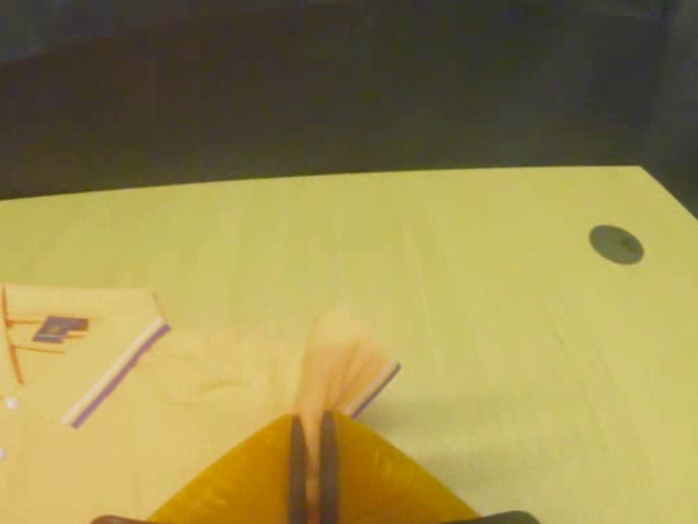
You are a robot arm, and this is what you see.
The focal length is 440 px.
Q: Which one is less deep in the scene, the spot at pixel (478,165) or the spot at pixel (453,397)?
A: spot at pixel (453,397)
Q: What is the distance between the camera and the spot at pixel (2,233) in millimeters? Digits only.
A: 331
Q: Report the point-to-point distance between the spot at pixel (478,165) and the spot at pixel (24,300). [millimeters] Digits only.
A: 443
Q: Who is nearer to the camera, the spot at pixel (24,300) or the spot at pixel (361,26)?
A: spot at pixel (24,300)
